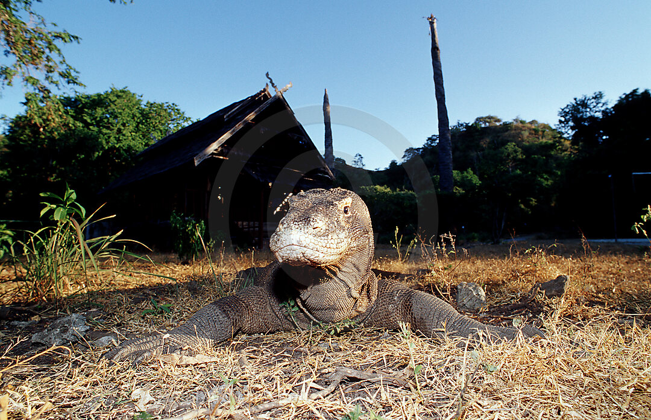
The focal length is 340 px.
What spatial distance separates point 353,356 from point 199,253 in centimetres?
582

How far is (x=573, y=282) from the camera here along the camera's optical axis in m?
3.59

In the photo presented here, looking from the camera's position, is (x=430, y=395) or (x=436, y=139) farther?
(x=436, y=139)

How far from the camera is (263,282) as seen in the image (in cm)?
287

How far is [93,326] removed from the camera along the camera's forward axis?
2.89 metres

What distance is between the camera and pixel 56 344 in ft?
7.85

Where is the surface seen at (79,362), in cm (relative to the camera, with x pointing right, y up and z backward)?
(-147, -91, -201)

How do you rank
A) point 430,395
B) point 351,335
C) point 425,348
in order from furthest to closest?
1. point 351,335
2. point 425,348
3. point 430,395

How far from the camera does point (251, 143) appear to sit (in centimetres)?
1224

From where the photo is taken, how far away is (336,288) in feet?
7.58

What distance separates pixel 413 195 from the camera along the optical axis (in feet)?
50.9

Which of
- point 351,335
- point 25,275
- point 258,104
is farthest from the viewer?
point 258,104

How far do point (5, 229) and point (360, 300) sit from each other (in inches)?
172

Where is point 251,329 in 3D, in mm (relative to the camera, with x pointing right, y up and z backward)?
(-562, -910, -2564)

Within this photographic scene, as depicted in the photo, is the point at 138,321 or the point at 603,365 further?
the point at 138,321

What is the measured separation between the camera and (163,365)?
5.98 feet

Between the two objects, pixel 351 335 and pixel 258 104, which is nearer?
pixel 351 335

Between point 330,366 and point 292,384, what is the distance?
0.29 m

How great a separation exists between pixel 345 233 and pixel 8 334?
9.74 feet

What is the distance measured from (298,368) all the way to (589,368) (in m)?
1.43

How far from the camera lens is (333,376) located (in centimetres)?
170

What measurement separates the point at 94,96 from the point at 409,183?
2152 cm

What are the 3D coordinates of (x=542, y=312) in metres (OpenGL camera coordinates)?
(1.86, -0.88, -2.89)
